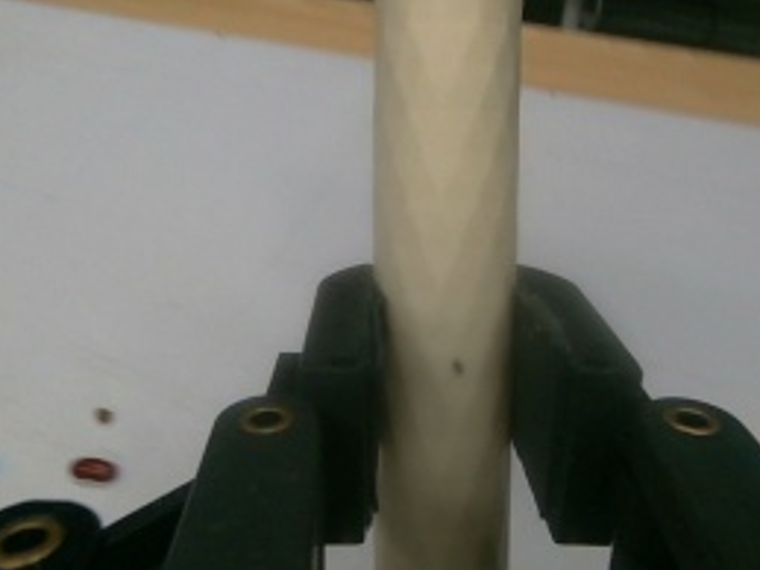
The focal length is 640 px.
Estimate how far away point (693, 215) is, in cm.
26.9
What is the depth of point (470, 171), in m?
0.090
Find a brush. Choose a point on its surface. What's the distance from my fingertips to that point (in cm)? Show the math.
Where the fingertips would meet: at (439, 339), depth ≈ 11.2 cm
Brush: at (444, 245), depth ≈ 9.0 cm
Forward = object depth − fingertip depth = 9.0 − 11.2 = -2.2 cm
Right of the fingertips ≈ -0.1 cm
Down from the fingertips ≈ -1.5 cm
Distance = √(forward² + right² + down²) = √((-2.2)² + (-0.1)² + (-1.5)²) = 2.7 cm
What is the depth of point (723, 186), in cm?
27.9
